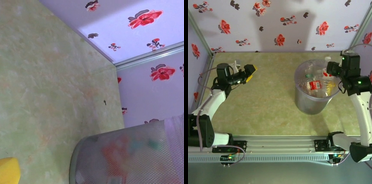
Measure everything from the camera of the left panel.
**Still short of the bin at pixel column 135, row 163 after the jaws advance 8.7 centimeters straight ahead? (yes/no)**
yes

**In the image from the wrist camera, what shift lines the gripper up on the bin at pixel column 135, row 163 (centimetres)?**
I'd say 6.2 centimeters right and 18.5 centimeters down.

